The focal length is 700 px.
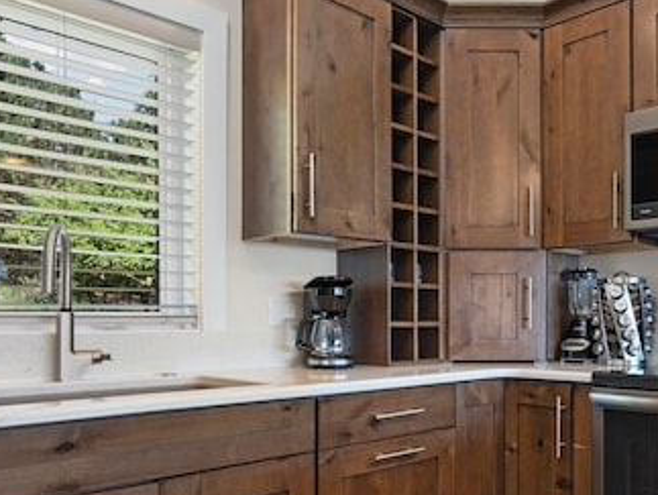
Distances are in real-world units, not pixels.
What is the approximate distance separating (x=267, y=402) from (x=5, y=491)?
64 cm

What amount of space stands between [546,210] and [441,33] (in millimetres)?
880

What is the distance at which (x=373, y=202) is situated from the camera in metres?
2.67

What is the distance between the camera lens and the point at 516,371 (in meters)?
2.46

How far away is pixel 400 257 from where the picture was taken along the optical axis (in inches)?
114

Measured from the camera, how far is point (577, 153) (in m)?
2.80

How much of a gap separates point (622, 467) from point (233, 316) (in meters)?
1.45

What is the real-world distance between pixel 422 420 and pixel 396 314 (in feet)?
2.33

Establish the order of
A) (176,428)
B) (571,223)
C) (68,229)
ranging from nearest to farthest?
(176,428) < (68,229) < (571,223)

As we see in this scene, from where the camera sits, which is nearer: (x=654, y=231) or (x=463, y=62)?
(x=654, y=231)

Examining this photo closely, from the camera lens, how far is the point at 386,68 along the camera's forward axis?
277cm

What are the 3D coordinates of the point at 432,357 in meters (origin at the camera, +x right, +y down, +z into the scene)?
(0.44, 0.47, 2.88)

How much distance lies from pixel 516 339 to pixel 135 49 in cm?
180

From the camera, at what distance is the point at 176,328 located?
96.7 inches

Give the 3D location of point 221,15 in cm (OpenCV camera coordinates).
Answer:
(-38, -83, 267)

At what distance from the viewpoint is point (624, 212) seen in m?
2.60

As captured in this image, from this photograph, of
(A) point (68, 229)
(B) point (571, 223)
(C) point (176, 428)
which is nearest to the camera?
(C) point (176, 428)

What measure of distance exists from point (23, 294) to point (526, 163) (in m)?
1.96

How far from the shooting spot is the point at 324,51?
2571 millimetres

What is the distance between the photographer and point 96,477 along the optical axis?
1519 mm

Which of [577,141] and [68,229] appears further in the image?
[577,141]

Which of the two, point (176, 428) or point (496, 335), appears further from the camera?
point (496, 335)

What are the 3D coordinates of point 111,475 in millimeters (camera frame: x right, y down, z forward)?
(-474, 503, 1539)
